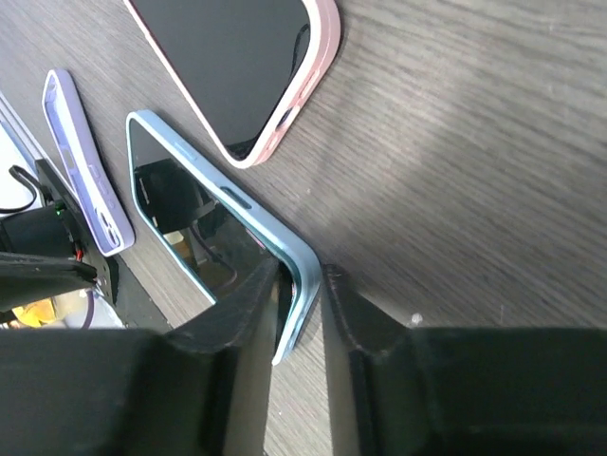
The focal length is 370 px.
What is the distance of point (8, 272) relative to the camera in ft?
0.543

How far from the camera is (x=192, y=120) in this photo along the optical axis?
0.613 ft

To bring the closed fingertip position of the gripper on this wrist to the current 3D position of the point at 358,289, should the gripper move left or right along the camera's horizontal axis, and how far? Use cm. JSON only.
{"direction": "right", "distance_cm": 2.3}

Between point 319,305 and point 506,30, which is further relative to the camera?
point 319,305

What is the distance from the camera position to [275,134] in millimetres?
135

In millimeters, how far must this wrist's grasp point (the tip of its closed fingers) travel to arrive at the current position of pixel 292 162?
44

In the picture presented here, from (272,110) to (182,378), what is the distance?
0.336 feet

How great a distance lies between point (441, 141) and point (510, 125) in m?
0.018

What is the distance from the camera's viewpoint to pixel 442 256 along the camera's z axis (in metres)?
0.113

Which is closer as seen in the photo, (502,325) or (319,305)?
(502,325)

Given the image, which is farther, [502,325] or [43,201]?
[43,201]

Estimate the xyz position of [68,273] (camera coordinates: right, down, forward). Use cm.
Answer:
(-11.0, 2.1, 17.2)

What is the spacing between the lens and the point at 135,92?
22.2 centimetres

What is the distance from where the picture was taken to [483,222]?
0.101 meters

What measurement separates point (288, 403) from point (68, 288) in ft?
0.431

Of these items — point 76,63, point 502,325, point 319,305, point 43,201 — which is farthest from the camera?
point 43,201

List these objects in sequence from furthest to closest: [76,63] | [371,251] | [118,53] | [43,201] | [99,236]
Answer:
[43,201], [99,236], [76,63], [118,53], [371,251]

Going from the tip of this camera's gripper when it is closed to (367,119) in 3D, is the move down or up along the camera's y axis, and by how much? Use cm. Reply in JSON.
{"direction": "up", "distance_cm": 5.2}

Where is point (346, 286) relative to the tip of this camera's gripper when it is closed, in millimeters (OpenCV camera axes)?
(15, 0, -36)

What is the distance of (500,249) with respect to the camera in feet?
0.329

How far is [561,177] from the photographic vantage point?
0.279ft

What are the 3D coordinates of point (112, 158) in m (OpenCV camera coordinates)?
(-0.148, -0.053, 0.283)

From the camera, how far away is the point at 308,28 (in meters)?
0.107

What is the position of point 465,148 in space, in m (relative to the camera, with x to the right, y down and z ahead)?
(0.043, -0.021, 0.098)

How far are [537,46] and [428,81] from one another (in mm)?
26

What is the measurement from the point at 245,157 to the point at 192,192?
5.3 cm

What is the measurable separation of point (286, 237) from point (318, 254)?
1.5 cm
